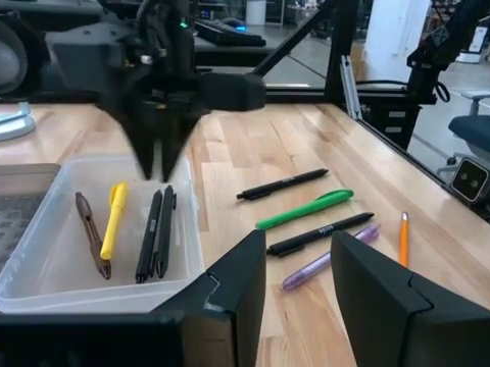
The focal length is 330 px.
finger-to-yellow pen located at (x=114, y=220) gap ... 264 mm
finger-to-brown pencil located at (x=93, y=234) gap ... 274 mm
